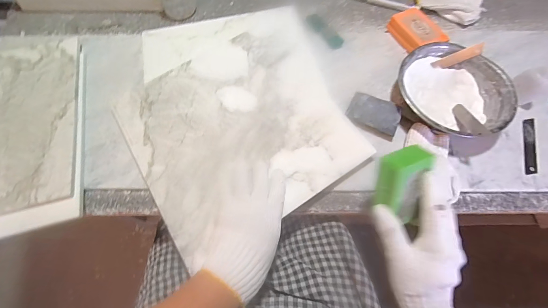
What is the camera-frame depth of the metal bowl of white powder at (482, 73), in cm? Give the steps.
Opposite edges: (398, 88), (514, 88)
True span across the line of sight ≈ 18.4 cm
Span in pixels = 514 - 398 = 116 px
Focal length ≈ 290 px
Distance from the camera = focal length · true span / span in pixels = 290 · 18.4 / 116 = 46.0 cm
